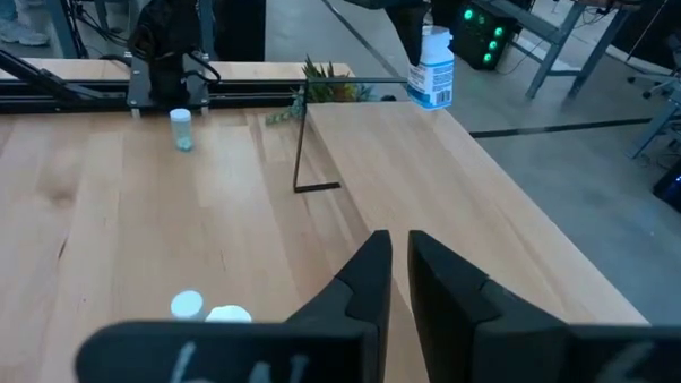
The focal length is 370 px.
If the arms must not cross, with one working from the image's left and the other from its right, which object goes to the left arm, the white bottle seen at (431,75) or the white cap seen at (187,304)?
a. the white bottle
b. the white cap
b
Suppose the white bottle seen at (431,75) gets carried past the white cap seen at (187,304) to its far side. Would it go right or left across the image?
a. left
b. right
a
